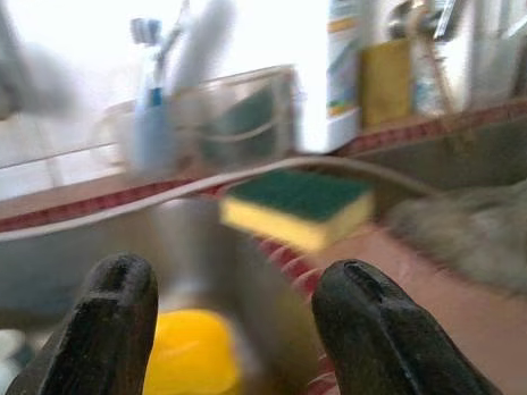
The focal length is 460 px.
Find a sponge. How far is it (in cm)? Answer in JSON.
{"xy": [306, 210], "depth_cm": 33.6}
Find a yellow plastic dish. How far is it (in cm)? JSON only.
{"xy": [192, 374], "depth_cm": 38.9}
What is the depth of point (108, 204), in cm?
48.0
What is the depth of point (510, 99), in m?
0.58
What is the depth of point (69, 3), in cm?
46.5
